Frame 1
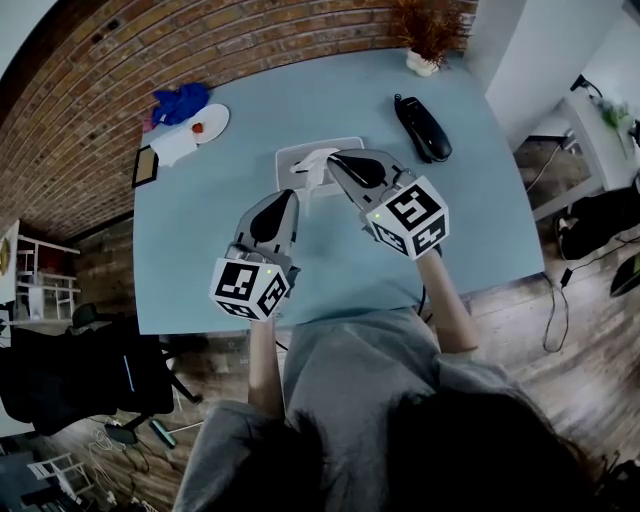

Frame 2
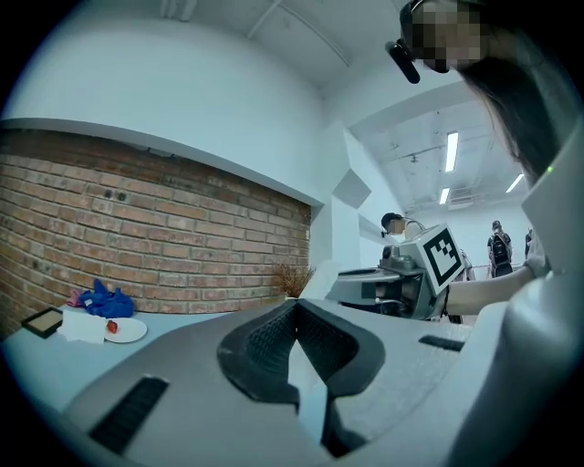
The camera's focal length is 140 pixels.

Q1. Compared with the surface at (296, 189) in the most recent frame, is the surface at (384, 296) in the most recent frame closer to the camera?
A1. Yes

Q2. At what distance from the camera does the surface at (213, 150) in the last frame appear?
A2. 48.5cm

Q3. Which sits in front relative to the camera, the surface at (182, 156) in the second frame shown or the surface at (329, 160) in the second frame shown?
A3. The surface at (182, 156) in the second frame shown

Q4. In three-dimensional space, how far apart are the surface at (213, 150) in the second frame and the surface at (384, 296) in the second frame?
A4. 70.7cm

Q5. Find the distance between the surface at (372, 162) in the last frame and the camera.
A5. 216.4cm

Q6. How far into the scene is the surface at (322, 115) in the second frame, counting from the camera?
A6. 117.4cm

